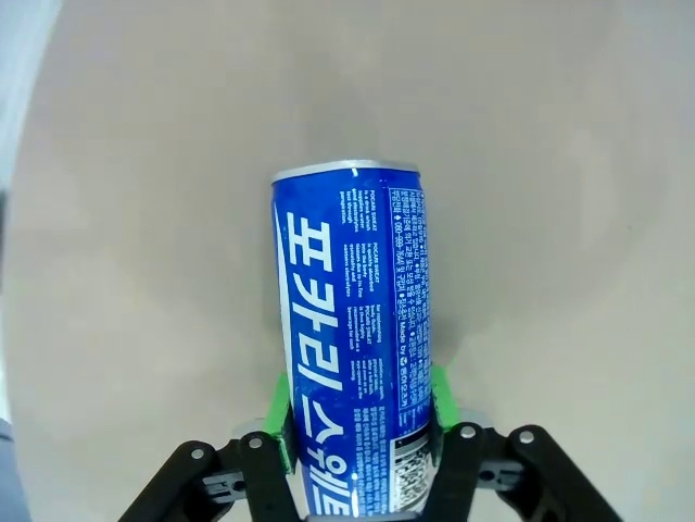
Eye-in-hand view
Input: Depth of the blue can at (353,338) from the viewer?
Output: roughly 0.102 metres
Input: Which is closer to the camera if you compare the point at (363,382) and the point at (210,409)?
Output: the point at (363,382)
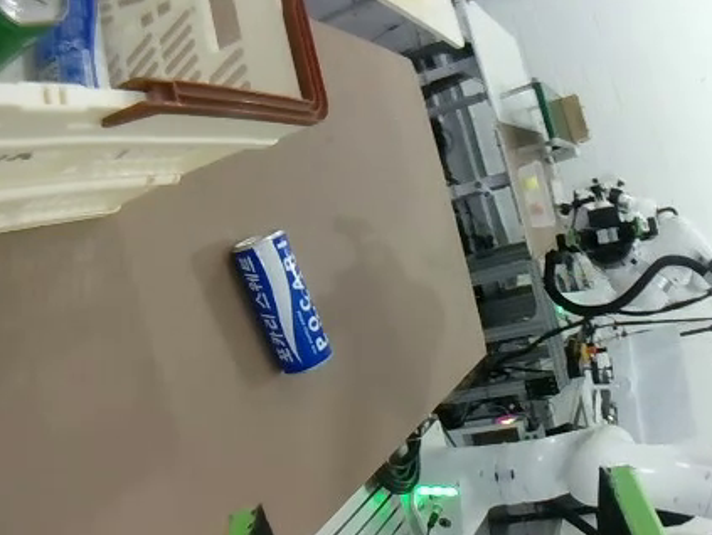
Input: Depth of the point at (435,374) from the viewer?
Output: roughly 0.930 metres
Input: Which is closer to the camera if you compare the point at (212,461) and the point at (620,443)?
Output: the point at (212,461)
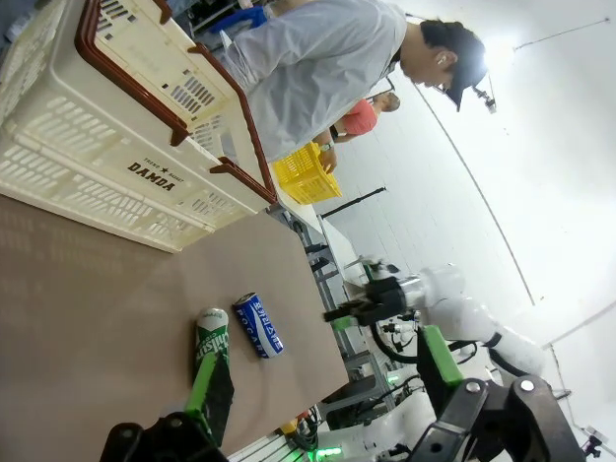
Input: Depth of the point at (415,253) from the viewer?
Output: roughly 4.420 metres
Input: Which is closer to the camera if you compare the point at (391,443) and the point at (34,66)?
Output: the point at (34,66)
